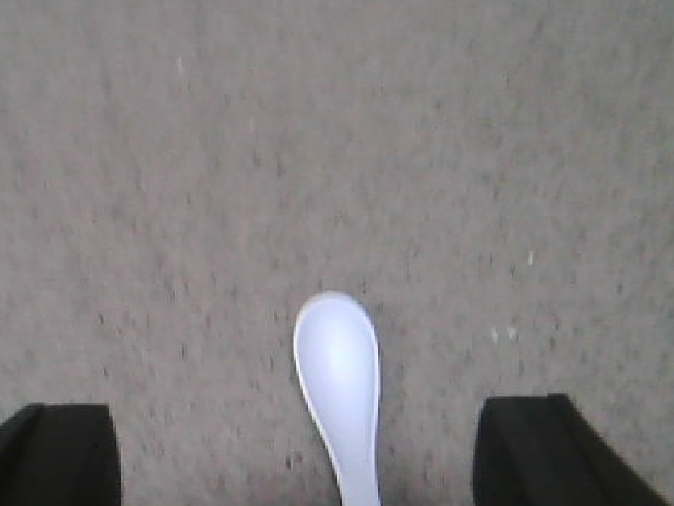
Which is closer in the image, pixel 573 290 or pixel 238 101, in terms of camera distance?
pixel 573 290

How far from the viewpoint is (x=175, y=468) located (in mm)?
315

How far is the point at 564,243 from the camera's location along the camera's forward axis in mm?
383

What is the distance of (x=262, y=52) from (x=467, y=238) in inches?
7.38

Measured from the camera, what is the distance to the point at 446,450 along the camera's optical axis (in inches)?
12.60

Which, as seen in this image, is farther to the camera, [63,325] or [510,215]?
[510,215]

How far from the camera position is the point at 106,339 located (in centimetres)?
35.3

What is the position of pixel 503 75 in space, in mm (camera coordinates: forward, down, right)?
(458, -105, 98)

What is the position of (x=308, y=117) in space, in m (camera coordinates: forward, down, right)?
(0.440, -0.079, -0.017)

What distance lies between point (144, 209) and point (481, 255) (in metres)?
0.178

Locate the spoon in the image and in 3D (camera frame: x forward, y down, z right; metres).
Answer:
(343, 430), at (0.310, 0.073, 0.003)

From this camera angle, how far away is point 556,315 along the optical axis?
35.8 centimetres

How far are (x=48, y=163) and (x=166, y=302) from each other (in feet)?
0.410

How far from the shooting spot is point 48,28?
1.638ft

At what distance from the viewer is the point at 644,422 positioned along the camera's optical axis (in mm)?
327

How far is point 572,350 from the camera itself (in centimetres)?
34.8

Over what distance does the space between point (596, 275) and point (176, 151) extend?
232 millimetres

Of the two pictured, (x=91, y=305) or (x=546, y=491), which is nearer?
(x=546, y=491)
